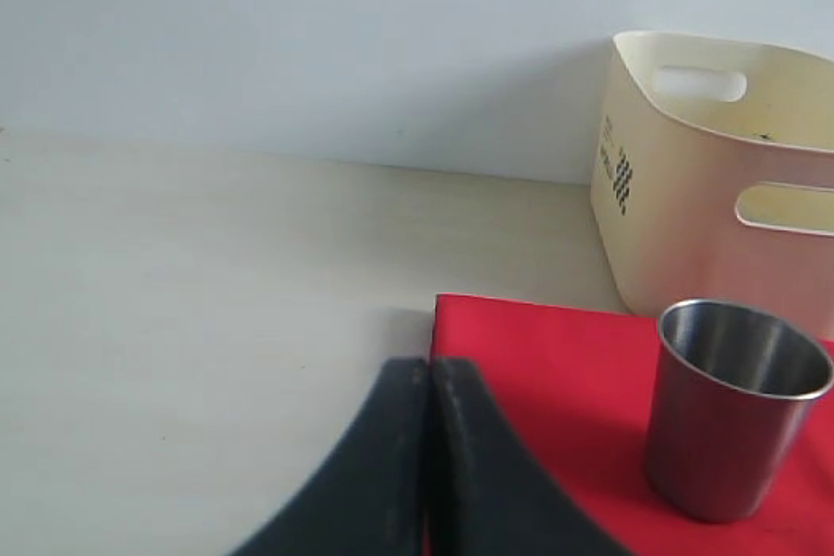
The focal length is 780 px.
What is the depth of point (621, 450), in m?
0.39
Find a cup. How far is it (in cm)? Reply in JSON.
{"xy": [726, 417], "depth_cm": 33.0}
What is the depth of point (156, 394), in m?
0.42
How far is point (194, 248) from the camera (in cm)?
55.0
